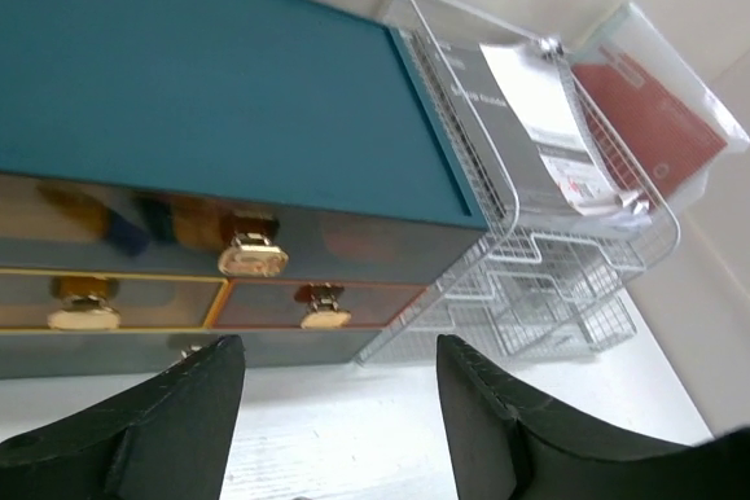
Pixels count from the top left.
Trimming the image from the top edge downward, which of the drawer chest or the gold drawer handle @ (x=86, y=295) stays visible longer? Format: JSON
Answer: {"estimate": "the gold drawer handle"}
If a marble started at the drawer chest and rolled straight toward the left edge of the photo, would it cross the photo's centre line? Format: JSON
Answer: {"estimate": "no"}
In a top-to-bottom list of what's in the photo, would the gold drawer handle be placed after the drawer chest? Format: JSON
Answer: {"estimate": "yes"}
